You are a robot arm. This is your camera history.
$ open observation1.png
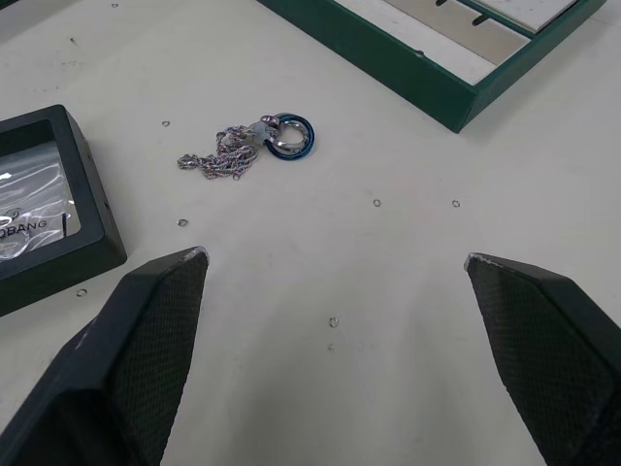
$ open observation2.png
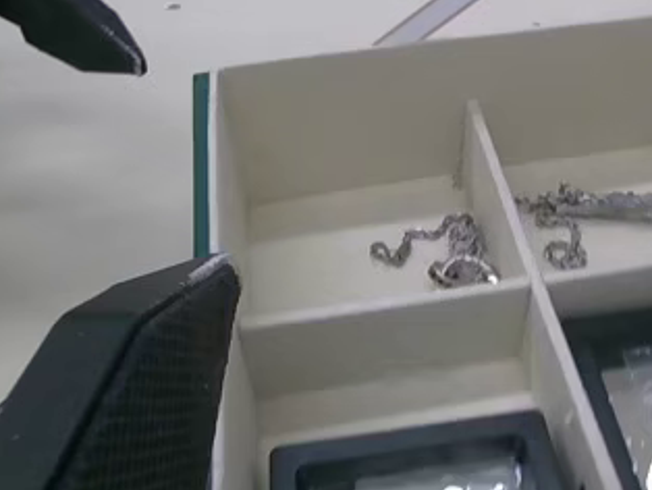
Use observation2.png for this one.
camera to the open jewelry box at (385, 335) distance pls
I'd estimate 21.9cm.
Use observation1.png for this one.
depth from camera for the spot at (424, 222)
Around 14.8cm.
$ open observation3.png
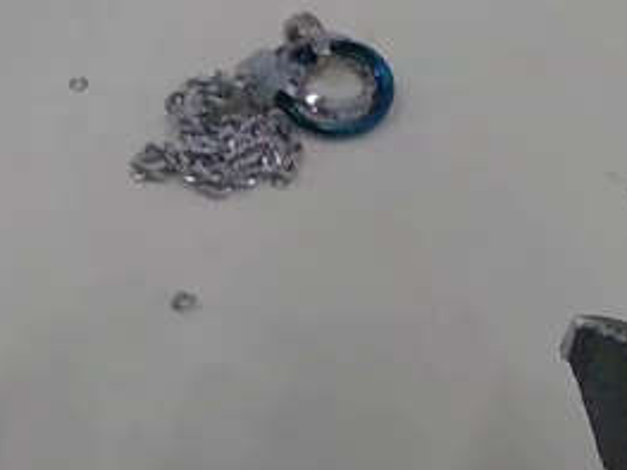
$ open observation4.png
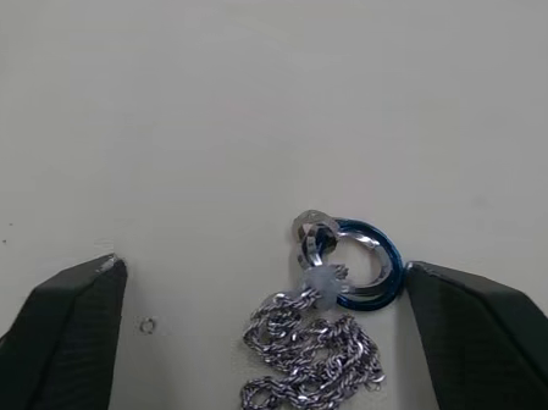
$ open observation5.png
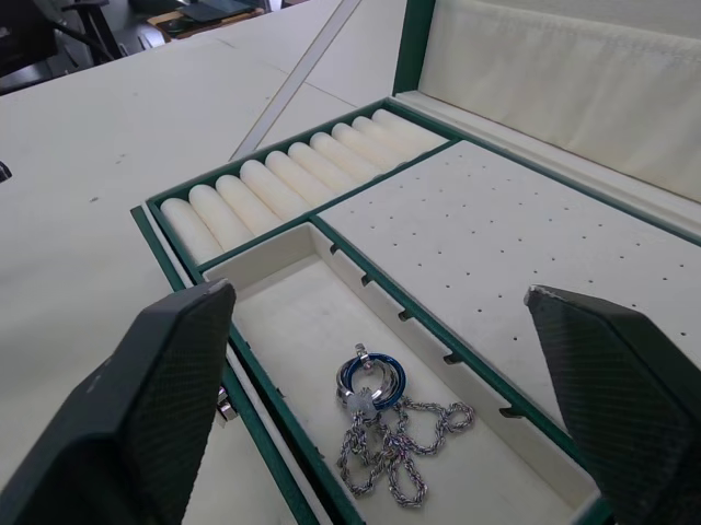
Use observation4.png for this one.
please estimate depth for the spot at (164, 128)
12.9cm.
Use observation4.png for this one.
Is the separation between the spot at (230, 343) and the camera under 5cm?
no
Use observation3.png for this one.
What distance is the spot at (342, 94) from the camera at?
Around 17.1cm.
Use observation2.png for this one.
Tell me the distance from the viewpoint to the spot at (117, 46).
Somewhere near 23.8cm.
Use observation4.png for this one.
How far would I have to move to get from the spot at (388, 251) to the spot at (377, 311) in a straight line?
I'd say 1.5cm.
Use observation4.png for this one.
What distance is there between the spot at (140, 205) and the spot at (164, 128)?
roughly 2.7cm
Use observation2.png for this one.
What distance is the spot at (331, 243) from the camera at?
About 27.2cm.
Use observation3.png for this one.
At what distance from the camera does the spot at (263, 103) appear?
About 16.6cm from the camera.
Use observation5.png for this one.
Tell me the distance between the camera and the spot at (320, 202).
I'd estimate 19.5cm.
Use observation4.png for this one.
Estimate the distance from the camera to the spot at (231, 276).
Its depth is about 10.3cm.
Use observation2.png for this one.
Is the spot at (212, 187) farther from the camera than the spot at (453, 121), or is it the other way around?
That would be the spot at (453, 121).
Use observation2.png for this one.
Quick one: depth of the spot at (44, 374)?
Close to 7.2cm.
